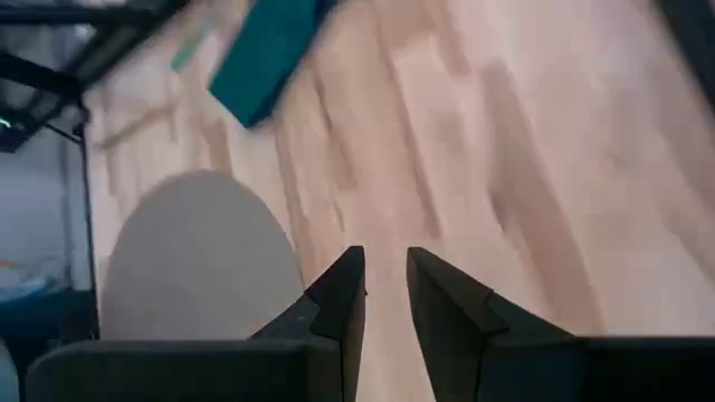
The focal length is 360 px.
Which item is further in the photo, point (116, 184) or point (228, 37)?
point (116, 184)

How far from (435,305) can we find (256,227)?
33.7 cm

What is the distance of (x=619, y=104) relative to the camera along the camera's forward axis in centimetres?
24.3

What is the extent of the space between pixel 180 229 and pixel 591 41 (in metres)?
0.461

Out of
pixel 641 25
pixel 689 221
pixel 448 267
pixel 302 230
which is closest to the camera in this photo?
pixel 448 267

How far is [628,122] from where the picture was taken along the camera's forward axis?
240mm

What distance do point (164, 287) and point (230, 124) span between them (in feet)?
0.735

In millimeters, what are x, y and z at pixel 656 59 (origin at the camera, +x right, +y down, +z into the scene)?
(198, -93, 236)

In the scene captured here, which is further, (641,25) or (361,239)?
(361,239)

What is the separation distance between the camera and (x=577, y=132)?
25.5 cm

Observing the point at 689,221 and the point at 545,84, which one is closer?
the point at 689,221

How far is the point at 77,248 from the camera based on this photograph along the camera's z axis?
0.589 meters

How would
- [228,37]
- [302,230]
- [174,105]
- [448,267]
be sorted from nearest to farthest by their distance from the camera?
[448,267], [302,230], [228,37], [174,105]

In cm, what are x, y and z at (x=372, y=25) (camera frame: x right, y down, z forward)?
(1.7, -16.9, 34.7)

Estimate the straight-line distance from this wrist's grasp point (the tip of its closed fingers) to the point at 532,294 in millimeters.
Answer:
196

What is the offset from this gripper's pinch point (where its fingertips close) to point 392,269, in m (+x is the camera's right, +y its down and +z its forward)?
(0.022, 0.040, 0.203)

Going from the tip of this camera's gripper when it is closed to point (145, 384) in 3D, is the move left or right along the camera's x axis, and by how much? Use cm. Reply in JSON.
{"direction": "left", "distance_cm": 3.1}

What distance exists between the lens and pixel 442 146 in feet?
0.989

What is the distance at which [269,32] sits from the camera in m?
0.412

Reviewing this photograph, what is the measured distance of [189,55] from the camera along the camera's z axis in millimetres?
481

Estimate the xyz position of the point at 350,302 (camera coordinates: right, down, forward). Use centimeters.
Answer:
(-0.1, 1.9, 7.0)

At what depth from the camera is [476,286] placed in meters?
0.078

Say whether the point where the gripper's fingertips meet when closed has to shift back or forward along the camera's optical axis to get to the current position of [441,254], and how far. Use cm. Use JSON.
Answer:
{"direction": "forward", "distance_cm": 18.4}

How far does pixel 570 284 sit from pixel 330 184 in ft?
0.704

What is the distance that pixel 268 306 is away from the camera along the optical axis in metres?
0.374

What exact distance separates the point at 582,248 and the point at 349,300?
236 mm

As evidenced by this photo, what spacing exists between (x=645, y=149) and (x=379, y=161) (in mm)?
192
